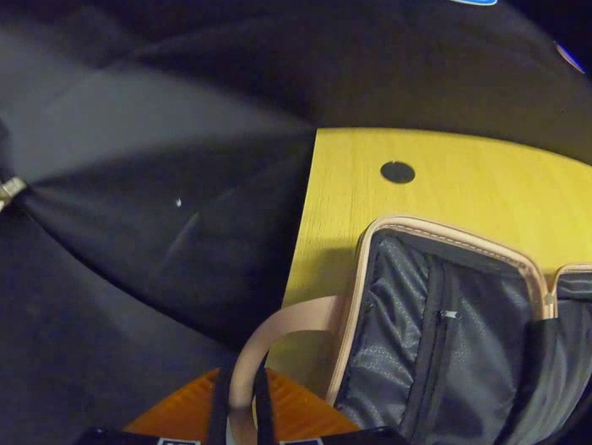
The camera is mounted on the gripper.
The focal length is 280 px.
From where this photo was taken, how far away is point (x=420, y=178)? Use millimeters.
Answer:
It's roughly 380 millimeters from the lens.
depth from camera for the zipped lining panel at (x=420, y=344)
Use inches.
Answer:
Estimated at 7.1 inches.
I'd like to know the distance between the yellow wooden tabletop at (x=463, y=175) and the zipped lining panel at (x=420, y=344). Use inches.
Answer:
Around 12.5 inches.
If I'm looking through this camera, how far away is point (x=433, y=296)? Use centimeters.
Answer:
It's roughly 20.7 centimeters from the lens.
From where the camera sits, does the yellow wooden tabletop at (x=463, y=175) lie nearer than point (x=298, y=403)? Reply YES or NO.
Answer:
NO
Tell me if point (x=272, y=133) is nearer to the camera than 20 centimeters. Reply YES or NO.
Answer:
NO
